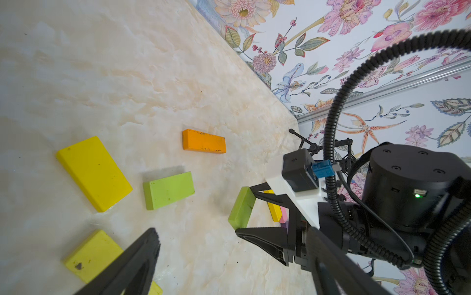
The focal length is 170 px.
Determine the physical width of the orange block near column 198, row 141. Measure in cm. Leave out the unit.
2.9
From end to end, how long is the green block near column 164, row 191? Measure in cm. Leave out the unit.
6.0
Range to the pink block near column 283, row 219? Measure in cm. Leave out the unit.
43.8
Give me the range from the camera to the yellow block near column 85, row 159. Measure in cm. Leave out the unit.
14.5
Camera-to-green block near column 164, row 191 range? Measure in cm. Leave out the unit.
19.6
